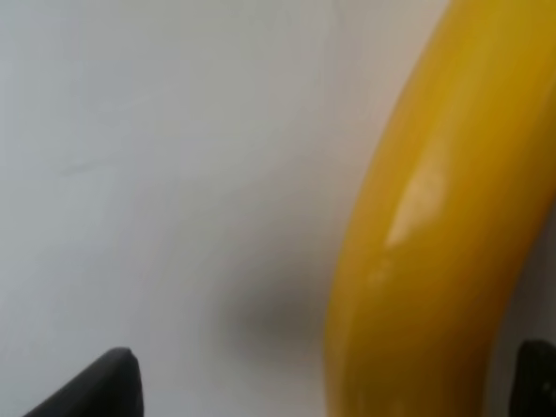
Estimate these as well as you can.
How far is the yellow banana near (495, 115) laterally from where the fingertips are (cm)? The lateral move that lines the hand up with the yellow banana near (495, 115) is 3.4 centimetres right.
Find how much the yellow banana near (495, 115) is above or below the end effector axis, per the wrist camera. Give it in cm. In the tool frame, the up-or-down offset from the tool line to the yellow banana near (495, 115) is 5.2 centimetres up.
